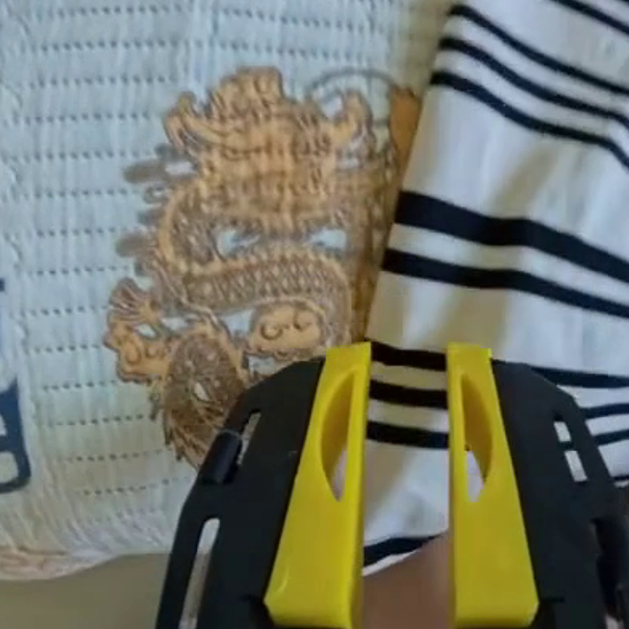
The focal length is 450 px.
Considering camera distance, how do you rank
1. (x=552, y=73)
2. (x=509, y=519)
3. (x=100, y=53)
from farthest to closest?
(x=552, y=73) > (x=100, y=53) > (x=509, y=519)

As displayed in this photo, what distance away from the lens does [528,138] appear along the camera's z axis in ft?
0.69

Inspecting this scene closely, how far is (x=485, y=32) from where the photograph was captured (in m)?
0.20

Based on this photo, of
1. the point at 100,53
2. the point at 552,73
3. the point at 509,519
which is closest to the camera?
the point at 509,519

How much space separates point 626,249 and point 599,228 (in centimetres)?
2.9

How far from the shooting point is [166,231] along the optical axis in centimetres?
19.2

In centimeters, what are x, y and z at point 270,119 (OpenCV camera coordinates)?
(-2.2, -8.7, 19.4)

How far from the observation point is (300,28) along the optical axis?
186mm

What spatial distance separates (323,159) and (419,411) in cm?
12.9

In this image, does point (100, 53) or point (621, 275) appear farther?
point (621, 275)

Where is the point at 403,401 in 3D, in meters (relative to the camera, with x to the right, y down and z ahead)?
(0.043, 0.043, 0.215)

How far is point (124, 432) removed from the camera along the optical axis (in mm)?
193

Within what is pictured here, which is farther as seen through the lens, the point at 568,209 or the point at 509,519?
the point at 568,209

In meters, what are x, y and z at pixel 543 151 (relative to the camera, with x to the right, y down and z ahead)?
(0.119, -0.090, 0.213)

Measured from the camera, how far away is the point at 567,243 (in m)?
0.22

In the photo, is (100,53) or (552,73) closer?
(100,53)

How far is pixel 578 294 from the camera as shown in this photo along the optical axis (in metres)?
0.22

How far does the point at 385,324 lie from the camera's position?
0.707ft

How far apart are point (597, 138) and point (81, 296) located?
0.28 meters

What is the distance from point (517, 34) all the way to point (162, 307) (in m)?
0.23

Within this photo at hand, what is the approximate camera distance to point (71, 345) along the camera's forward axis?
18.6cm

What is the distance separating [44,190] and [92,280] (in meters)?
0.04

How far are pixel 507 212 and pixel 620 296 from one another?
0.325 ft
